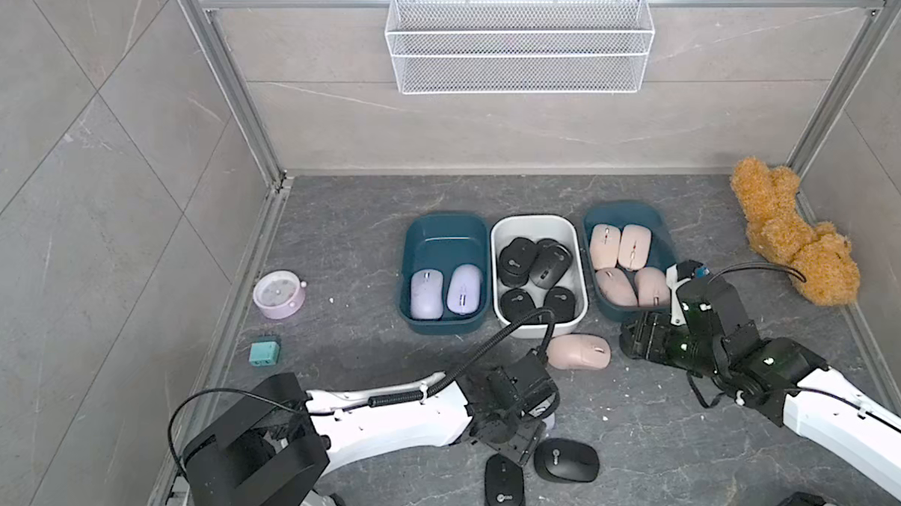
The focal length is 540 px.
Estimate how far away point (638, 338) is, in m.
0.74
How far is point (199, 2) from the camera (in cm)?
92.9
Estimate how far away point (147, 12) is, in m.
0.84
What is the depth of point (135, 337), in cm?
82.0
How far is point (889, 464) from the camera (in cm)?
47.6
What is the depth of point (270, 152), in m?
1.21
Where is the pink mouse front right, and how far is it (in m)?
(612, 282), 1.004 m
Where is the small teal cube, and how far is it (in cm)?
(260, 353), 93.5 cm
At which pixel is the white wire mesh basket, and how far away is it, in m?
(441, 49), 0.902 m
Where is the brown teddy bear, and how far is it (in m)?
(822, 262), 0.964 m
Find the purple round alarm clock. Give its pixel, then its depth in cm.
(280, 294), 100.4 cm
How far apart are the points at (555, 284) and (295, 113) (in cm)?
65.2
